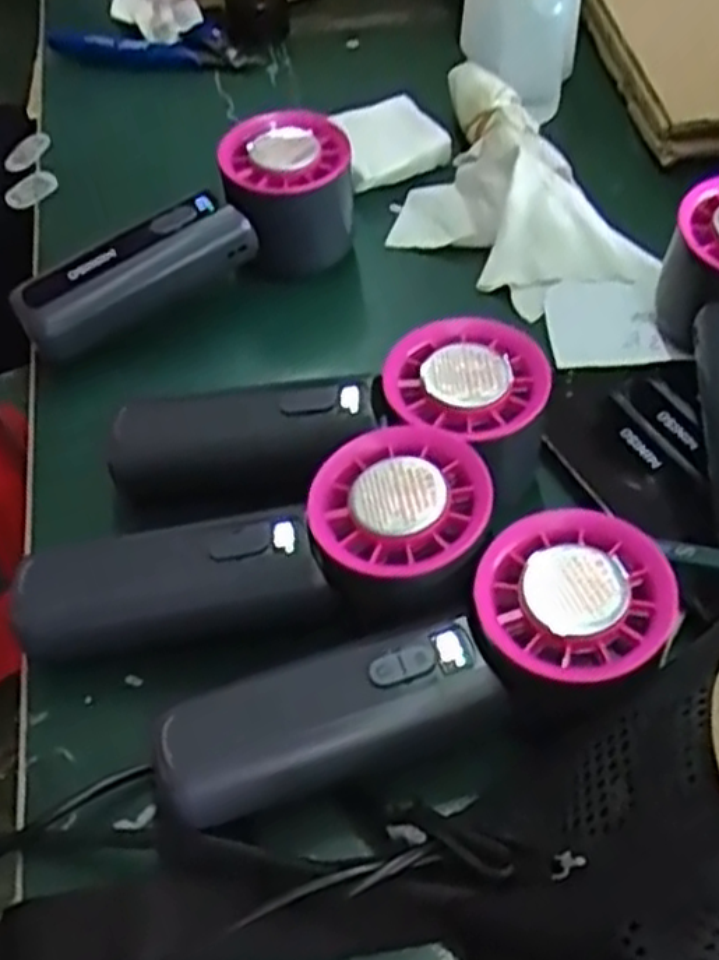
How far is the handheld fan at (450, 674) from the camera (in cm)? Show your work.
Endpoints: (158, 770), (671, 566)
Physical size ≈ 16.8 cm
Size in pixels = √((671 - 158)² + (770 - 566)²) = 552 px
Focal length ≈ 970 px
Depth = focal length · physical size / size in pixels = 970 · 16.8 / 552 = 29.5 cm
